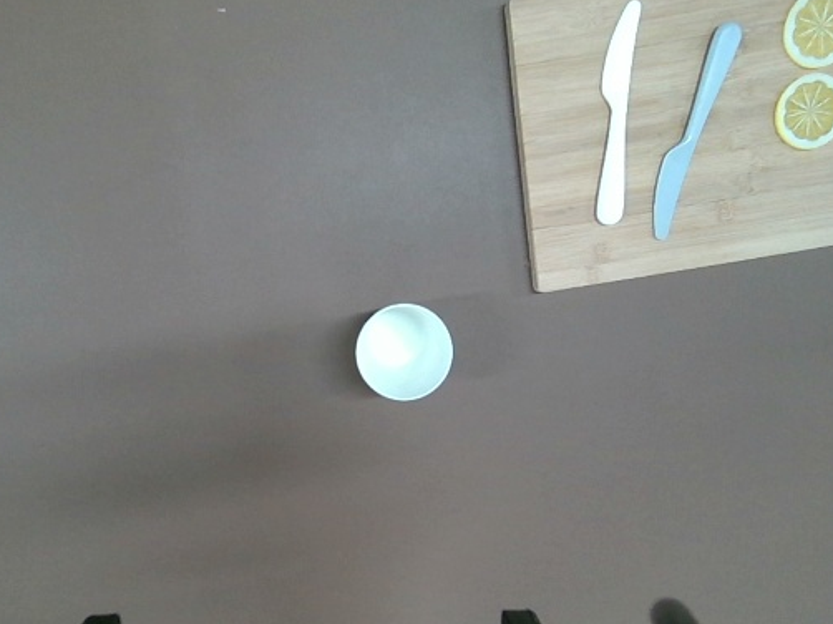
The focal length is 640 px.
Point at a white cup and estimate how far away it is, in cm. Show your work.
Pixel: (404, 352)
Opposite edges: (404, 304), (404, 400)
Apparent size = 400 − 304 = 96 px
Real size ≈ 7.7 cm
Depth = focal length × real size ÷ apparent size = 640 × 7.7 ÷ 96 = 51.3 cm
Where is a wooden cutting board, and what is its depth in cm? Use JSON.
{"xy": [760, 198], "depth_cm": 54.6}
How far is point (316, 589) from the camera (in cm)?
63.6
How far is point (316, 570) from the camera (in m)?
0.631
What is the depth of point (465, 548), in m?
0.630
